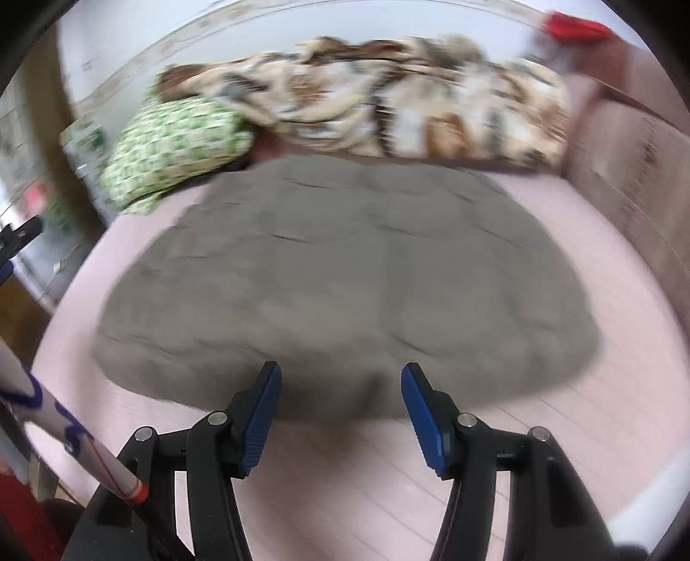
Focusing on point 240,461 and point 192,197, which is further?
point 192,197

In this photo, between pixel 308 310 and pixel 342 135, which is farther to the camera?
pixel 342 135

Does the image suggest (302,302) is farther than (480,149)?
No

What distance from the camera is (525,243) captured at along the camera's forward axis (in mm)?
203

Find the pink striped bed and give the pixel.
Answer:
[593, 442]

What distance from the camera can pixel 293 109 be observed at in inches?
18.08

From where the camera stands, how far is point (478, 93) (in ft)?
1.346

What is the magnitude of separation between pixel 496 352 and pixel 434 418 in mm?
107

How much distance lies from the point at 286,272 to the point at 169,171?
22.40 inches

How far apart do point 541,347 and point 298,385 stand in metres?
0.173

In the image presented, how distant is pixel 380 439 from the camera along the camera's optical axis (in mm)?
195

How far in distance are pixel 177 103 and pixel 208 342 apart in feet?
2.255

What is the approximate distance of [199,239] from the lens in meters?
0.230

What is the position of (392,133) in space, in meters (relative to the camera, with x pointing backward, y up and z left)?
(-0.486, 0.357, -0.110)

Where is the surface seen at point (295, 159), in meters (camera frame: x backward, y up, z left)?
(-0.302, 0.177, 0.058)

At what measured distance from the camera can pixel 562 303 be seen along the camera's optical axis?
0.161m

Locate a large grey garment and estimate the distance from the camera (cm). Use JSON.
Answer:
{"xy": [345, 276], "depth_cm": 17.8}

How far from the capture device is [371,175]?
11.19 inches

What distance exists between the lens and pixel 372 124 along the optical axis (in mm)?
477
